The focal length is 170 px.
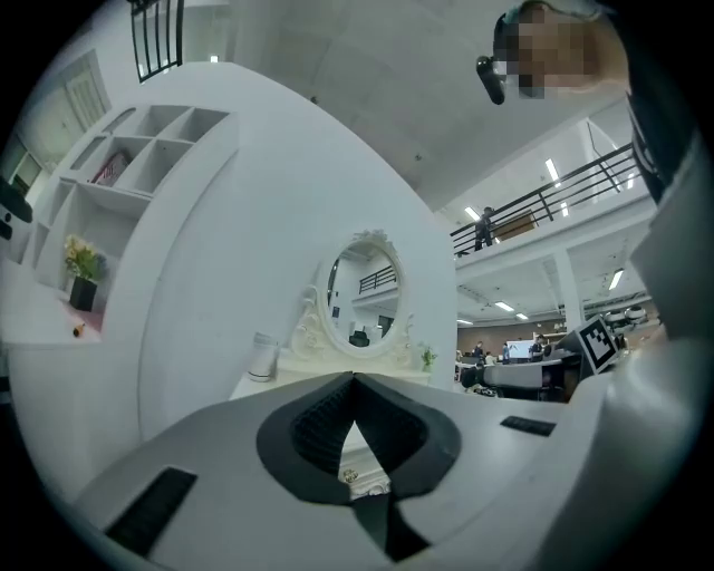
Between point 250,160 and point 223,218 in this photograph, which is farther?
point 250,160

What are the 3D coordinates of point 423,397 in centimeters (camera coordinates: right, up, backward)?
(3.0, -5.0, -6.3)

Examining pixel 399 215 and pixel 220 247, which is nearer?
pixel 220 247

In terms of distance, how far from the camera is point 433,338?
104.9 centimetres

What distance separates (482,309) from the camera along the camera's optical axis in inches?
188.31

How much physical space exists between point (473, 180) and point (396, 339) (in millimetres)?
5325

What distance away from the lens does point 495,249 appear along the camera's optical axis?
263.8 cm

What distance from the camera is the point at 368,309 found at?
92.2cm

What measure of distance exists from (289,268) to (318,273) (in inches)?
5.78

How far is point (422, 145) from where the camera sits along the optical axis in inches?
135.20

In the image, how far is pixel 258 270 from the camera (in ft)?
2.299

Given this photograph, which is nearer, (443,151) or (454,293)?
(454,293)

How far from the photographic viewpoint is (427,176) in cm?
416.6

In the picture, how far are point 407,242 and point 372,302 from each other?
0.549 m

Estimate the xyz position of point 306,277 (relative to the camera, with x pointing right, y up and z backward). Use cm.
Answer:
(-24.4, 3.6, -79.8)

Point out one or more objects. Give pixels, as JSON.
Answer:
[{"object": "drawer knob", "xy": [353, 476]}]

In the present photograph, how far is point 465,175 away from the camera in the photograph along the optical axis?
3726 mm

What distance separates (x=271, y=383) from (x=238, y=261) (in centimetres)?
53.8
